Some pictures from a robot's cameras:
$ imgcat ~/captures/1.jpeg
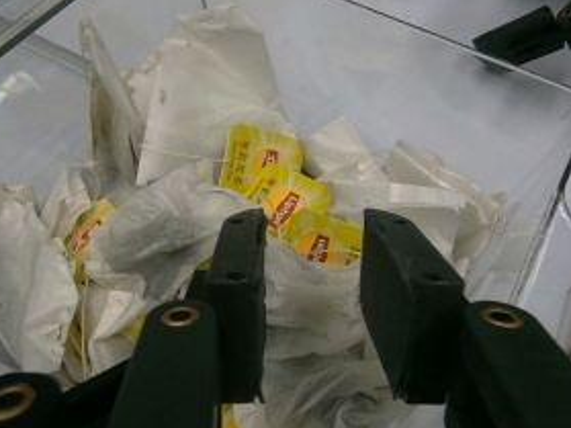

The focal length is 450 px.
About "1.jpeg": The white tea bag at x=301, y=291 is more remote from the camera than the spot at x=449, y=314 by 4.5 cm.
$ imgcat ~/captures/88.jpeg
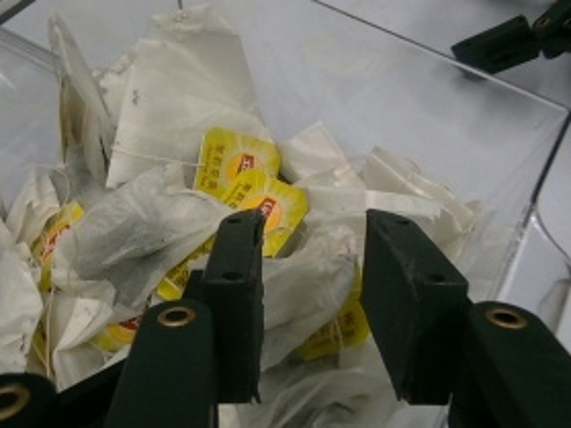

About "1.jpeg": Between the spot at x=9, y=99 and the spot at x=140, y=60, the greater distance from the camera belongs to the spot at x=9, y=99.
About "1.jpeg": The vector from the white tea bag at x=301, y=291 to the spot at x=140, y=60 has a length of 11.0 cm.
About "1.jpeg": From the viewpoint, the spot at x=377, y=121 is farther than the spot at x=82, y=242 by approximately 8.9 cm.
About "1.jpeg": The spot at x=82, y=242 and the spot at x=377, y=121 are 16.1 cm apart.
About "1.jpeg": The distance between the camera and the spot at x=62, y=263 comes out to 12.5 cm.
